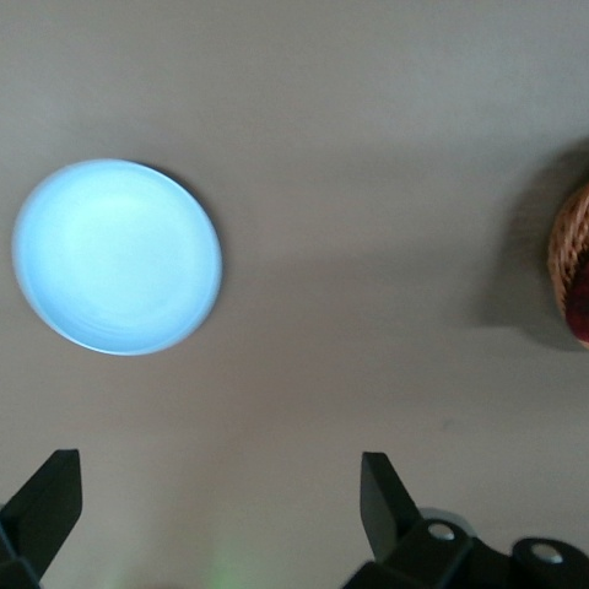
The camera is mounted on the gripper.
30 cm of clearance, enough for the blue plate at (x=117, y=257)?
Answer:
yes
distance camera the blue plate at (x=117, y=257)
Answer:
48.8 cm
